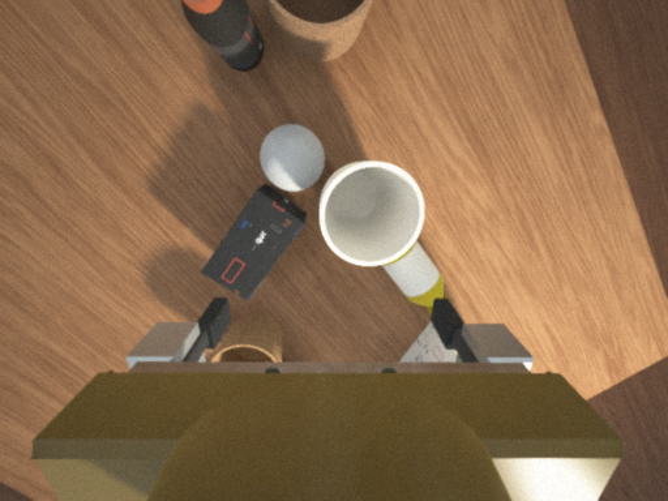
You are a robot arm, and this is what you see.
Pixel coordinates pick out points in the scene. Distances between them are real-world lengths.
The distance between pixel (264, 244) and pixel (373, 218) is 0.131 meters.
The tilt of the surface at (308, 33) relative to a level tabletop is 90 degrees.
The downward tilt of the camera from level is 71 degrees.
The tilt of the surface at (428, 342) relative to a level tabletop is 90 degrees.
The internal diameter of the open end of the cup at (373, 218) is 0.081 meters.
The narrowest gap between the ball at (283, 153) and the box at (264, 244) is 0.011 meters.
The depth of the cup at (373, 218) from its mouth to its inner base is 0.115 meters.
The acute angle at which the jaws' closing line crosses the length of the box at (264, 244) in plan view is 53 degrees.
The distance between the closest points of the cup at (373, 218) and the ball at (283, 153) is 0.010 meters.
